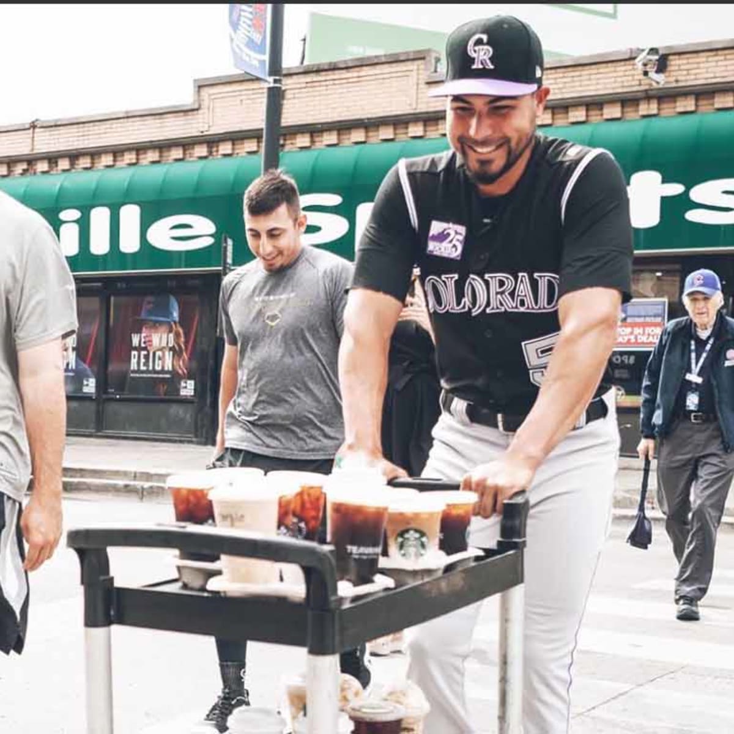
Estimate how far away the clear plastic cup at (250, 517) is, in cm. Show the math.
Opposite edges: (244, 480), (250, 585)
Actual span ≈ 18.6 cm
Span in pixels = √((250 - 244)² + (585 - 480)²) = 105 px
Focal length ≈ 1230 px
Distance = focal length · actual span / span in pixels = 1230 · 18.6 / 105 = 217.9 cm
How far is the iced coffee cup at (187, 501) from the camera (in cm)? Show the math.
Opposite edges: (191, 471), (191, 524)
Actual span ≈ 10.0 cm
Span in pixels = 524 - 471 = 53 px
Distance = focal length · actual span / span in pixels = 1230 · 10.0 / 53 = 232.1 cm
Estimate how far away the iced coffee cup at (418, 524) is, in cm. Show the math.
Opposite edges: (415, 493), (415, 563)
Actual span ≈ 13.5 cm
Span in pixels = 563 - 493 = 70 px
Distance = focal length · actual span / span in pixels = 1230 · 13.5 / 70 = 237.2 cm
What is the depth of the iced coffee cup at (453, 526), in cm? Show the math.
Opposite edges: (455, 490), (460, 552)
Actual span ≈ 12.5 cm
Span in pixels = √((460 - 455)² + (552 - 490)²) = 62 px
Distance = focal length · actual span / span in pixels = 1230 · 12.5 / 62 = 248.0 cm
